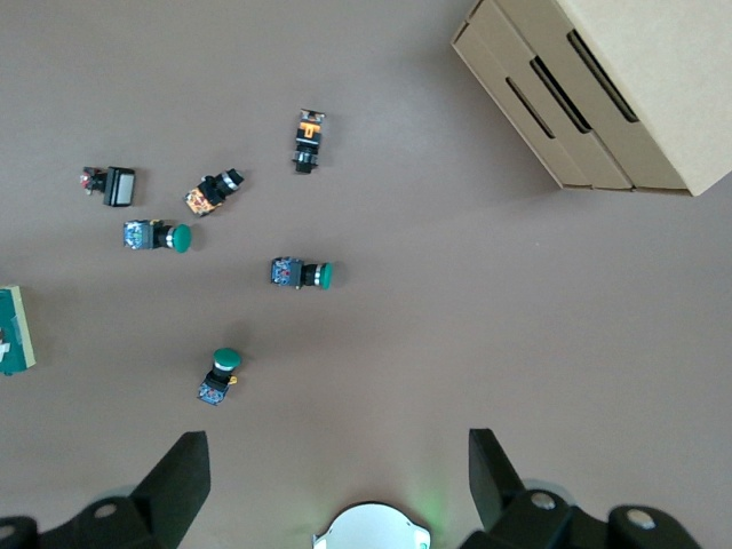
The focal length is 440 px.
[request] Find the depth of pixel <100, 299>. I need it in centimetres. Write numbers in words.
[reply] sixty-three centimetres
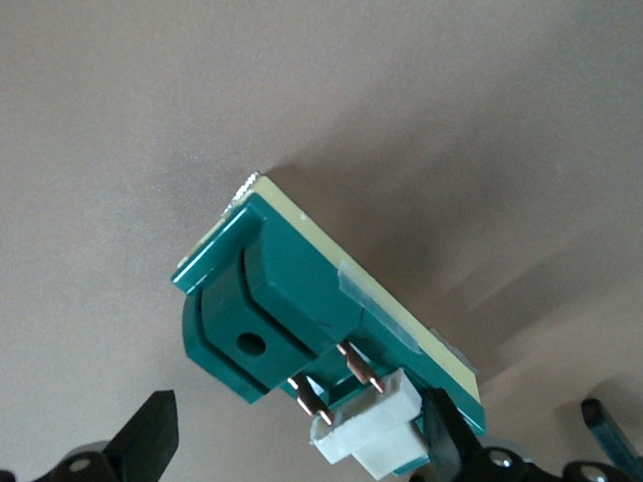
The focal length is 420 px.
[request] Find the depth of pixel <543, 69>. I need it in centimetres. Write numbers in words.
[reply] twelve centimetres
